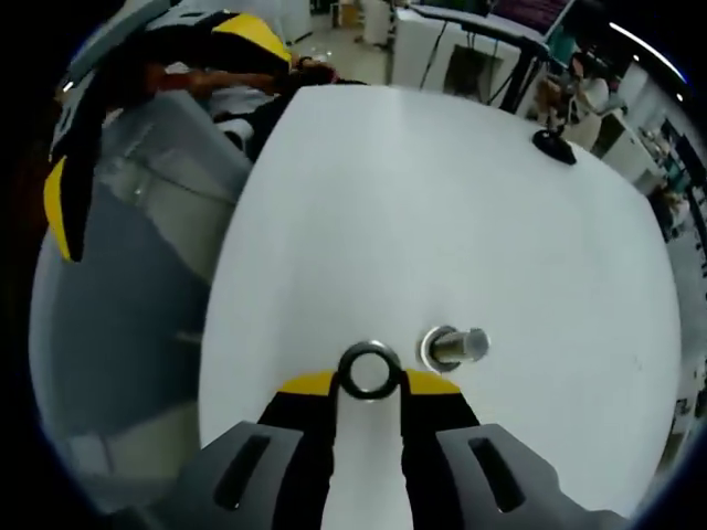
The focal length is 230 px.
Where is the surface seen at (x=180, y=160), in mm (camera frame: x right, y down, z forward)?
(-203, -122, 183)

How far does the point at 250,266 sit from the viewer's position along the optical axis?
19.6cm

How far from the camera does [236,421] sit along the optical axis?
14.6 cm

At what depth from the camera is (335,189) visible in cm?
22.7

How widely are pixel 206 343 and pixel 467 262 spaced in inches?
9.85

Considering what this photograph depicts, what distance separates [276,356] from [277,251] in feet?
0.302

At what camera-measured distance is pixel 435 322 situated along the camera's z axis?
17.9 centimetres

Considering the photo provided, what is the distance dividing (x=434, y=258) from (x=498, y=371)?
0.384ft

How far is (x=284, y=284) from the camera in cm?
19.1

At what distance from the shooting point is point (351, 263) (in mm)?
198

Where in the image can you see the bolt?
[453,346]

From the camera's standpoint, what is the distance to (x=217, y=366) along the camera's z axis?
163 millimetres

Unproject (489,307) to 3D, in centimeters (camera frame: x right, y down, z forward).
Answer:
(11.3, 3.4, 18.3)

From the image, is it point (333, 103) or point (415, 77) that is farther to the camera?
point (415, 77)

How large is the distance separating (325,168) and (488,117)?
30.7cm

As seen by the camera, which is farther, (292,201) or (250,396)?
(292,201)

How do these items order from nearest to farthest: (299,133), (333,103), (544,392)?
(544,392) → (299,133) → (333,103)

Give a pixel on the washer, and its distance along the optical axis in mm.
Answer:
(369, 371), 166 mm

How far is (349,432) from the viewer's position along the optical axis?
148 millimetres
